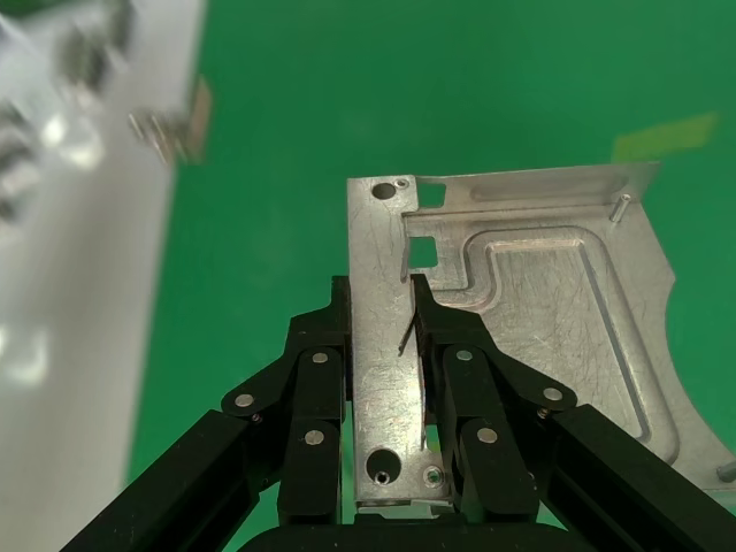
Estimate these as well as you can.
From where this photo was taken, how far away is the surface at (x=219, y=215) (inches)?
Approximately 11.8 in
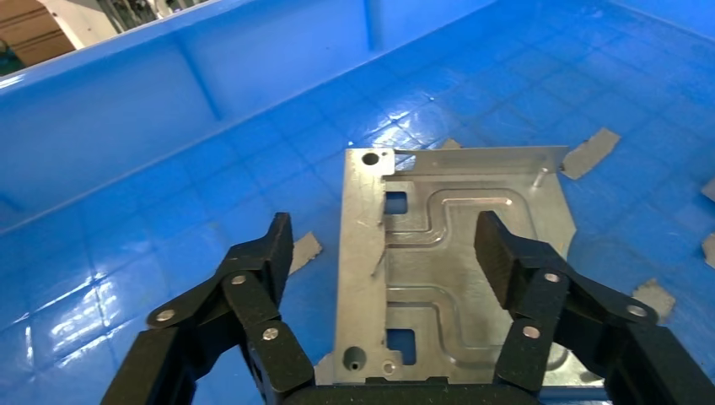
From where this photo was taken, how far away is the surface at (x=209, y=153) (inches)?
Approximately 11.2 in
